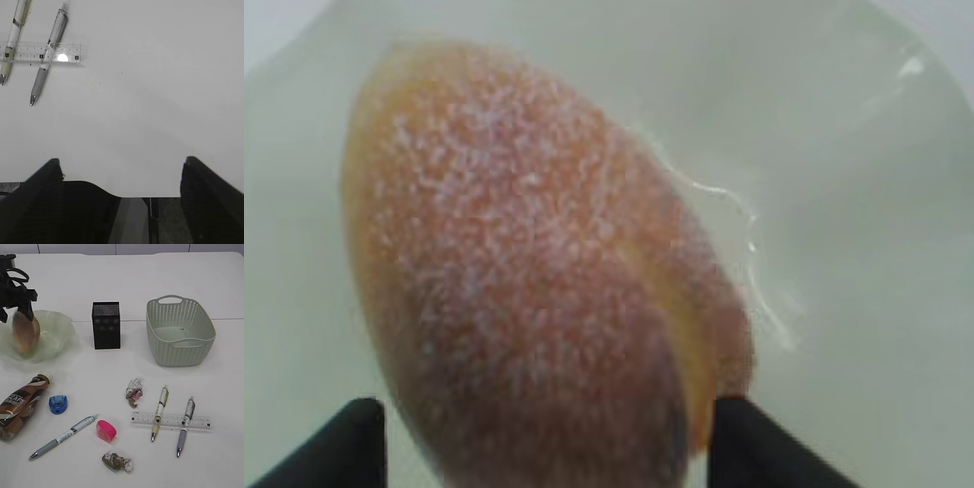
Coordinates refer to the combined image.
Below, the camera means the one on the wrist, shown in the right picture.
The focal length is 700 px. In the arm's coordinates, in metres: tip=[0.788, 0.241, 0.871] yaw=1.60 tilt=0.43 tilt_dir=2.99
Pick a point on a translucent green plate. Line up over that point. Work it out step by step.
Translucent green plate: at (846, 158)
Spot straight below the gripper: (549, 446)
Offset right in the image ~ 0.090 m
Offset up in the image ~ 0.065 m
Image right, in the arm's axes = (cos(yaw), sin(yaw)) = (cos(1.60), sin(1.60)) = (-0.029, 1.000)
Image up, in the arm's axes = (-sin(yaw), cos(yaw)) = (-1.000, -0.029)
Move = offset right * image right + offset up * image up = 0.090 * (-0.029, 1.000) + 0.065 * (-1.000, -0.029) = (-0.068, 0.088) m
New position = tip + move = (0.788, 0.241) + (-0.068, 0.088) = (0.720, 0.329) m
Distance to move = sqrt((-0.068)**2 + 0.088**2) = 0.111 m
Lined up before moving (within 0.02 m)? 0.111 >= 0.02, so no
